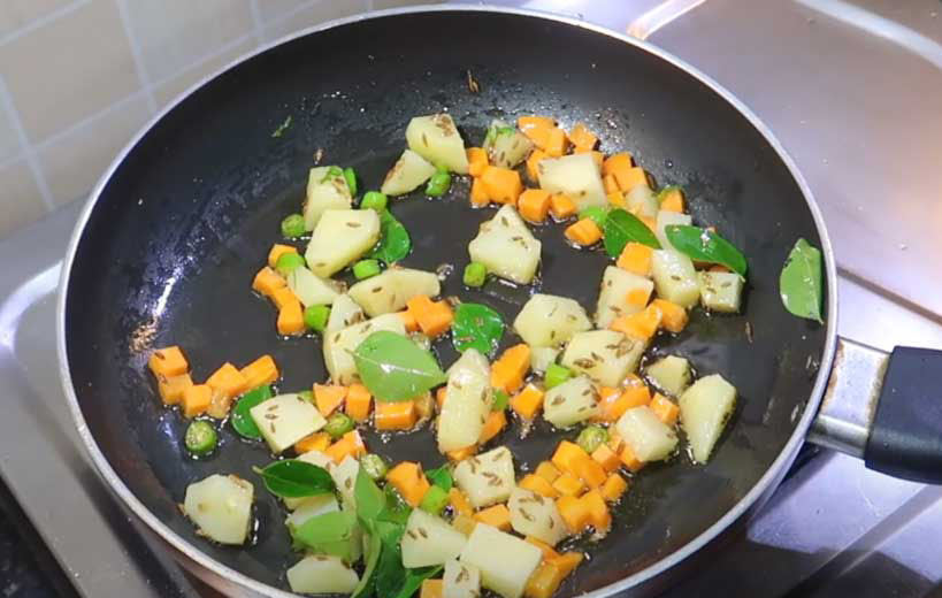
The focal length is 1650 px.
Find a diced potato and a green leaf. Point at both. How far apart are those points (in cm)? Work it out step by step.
Diced potato: at (465, 403), depth ≈ 52.0 cm
Green leaf: at (396, 367), depth ≈ 52.8 cm
Offset in the image plane ≈ 2.5 cm
Depth offset = 52.8 - 52.0 = 0.8 cm
Total distance = √(offset in the image plane² + depth offset²) = √(2.5² + 0.8²) = 2.6 cm
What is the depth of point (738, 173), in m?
0.565
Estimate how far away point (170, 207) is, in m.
0.572
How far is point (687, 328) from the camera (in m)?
0.549
